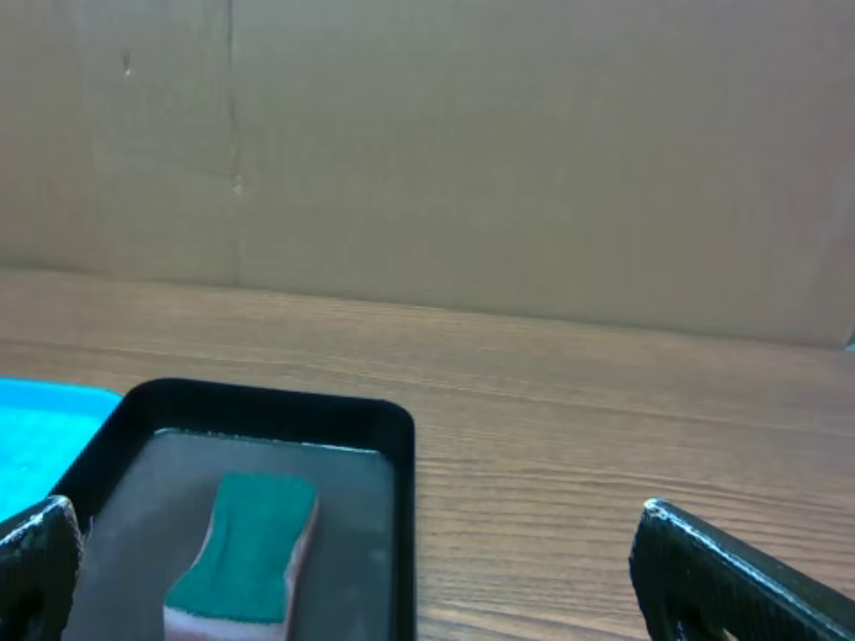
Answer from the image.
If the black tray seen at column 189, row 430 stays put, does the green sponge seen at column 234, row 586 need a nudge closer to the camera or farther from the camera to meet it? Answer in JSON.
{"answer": "farther"}
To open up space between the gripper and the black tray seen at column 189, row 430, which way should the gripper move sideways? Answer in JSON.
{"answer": "right"}
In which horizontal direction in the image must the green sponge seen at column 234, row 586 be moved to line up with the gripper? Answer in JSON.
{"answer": "right"}
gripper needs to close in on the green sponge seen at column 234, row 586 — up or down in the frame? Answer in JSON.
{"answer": "down"}
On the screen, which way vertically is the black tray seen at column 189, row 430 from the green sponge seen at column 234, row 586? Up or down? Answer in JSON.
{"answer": "up"}
